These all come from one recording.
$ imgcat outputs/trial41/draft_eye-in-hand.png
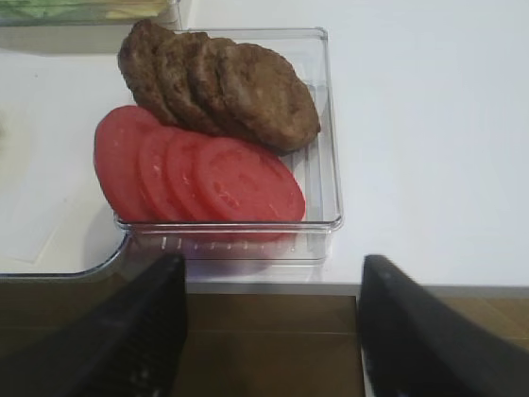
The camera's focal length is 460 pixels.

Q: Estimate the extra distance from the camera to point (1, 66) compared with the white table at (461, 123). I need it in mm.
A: 57 mm
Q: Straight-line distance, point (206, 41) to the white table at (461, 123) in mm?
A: 209 mm
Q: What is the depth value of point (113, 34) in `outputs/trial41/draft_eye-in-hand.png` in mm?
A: 425 mm
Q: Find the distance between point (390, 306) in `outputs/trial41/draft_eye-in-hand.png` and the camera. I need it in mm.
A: 94 mm
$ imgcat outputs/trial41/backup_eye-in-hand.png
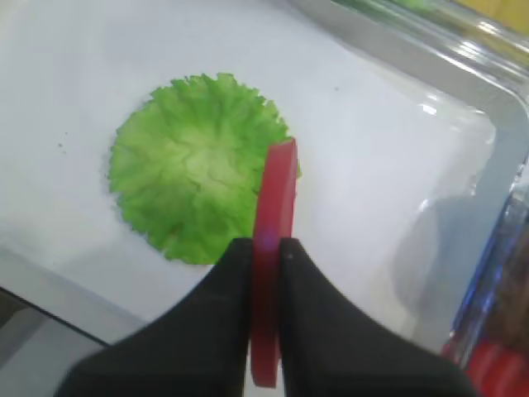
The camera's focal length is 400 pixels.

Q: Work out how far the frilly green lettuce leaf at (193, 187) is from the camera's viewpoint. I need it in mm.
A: 249 mm
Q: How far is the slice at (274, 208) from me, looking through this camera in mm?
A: 115 mm
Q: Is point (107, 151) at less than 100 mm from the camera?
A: No
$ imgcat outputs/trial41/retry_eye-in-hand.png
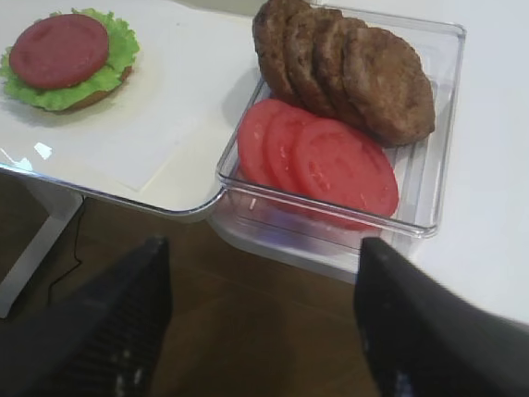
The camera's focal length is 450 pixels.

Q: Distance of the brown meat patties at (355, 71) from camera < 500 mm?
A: Yes
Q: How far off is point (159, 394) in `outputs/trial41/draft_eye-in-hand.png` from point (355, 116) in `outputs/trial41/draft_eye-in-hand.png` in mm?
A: 311 mm
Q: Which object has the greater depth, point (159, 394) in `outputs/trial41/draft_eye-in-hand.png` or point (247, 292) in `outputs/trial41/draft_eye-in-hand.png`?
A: Point (247, 292) in `outputs/trial41/draft_eye-in-hand.png`
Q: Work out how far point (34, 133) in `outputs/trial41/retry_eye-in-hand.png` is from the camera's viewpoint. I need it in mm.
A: 358 mm
